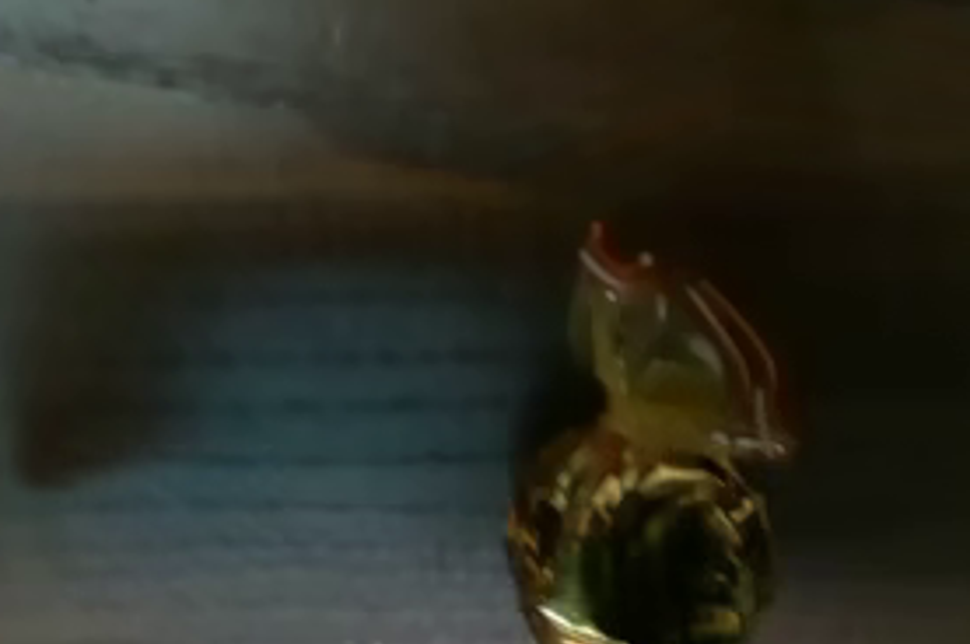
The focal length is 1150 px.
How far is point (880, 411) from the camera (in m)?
0.105
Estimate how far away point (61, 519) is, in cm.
10.9
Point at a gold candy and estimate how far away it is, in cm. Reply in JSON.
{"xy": [635, 526], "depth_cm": 9.6}
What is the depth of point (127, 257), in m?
0.100
